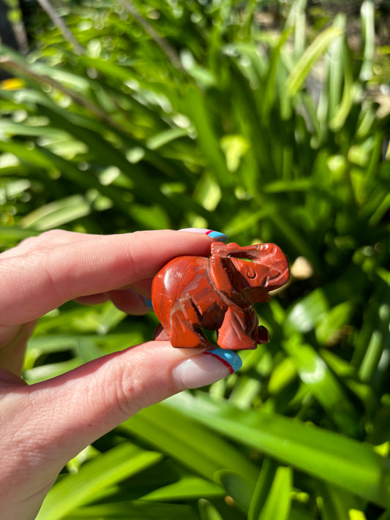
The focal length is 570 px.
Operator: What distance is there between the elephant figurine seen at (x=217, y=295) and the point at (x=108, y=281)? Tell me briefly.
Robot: I get 55mm.
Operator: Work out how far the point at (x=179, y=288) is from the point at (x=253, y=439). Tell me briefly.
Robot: roughly 59mm
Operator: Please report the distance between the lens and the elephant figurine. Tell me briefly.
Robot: It's 180mm away.
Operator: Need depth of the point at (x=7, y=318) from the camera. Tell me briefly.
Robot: Its depth is about 197mm.
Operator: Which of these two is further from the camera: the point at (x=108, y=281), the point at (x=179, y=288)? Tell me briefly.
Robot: Probably the point at (x=108, y=281).
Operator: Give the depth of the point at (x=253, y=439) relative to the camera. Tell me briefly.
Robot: Its depth is about 195mm.
